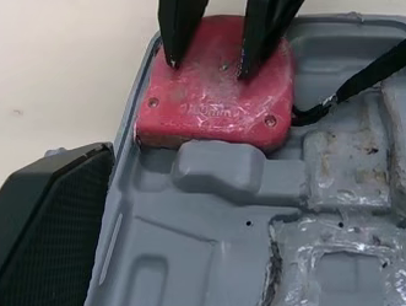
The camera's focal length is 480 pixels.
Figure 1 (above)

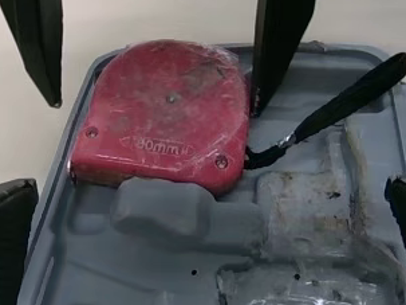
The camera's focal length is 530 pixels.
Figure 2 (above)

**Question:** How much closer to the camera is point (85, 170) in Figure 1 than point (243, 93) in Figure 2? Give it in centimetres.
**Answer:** 10.5cm

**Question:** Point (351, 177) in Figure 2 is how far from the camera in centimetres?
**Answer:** 18.5cm

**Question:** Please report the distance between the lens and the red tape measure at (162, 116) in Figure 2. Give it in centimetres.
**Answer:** 18.8cm

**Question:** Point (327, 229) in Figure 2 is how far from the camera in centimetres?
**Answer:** 17.4cm

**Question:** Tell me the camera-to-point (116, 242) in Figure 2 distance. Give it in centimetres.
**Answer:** 17.8cm

